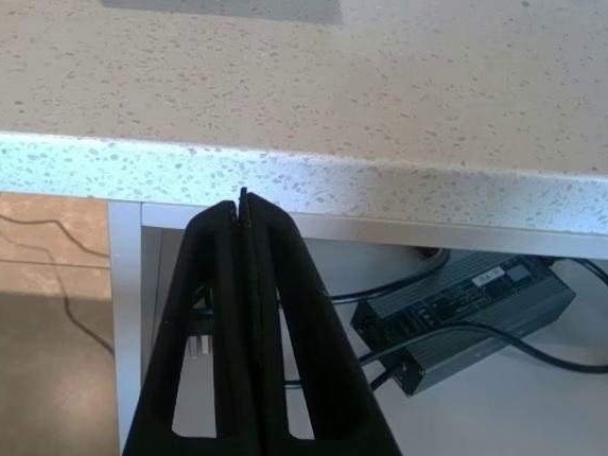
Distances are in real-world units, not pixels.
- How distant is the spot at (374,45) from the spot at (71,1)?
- 16.1 cm
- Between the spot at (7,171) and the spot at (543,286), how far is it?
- 60.2 cm
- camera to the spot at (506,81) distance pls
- 36.9 cm
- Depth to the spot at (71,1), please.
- 34.8 cm
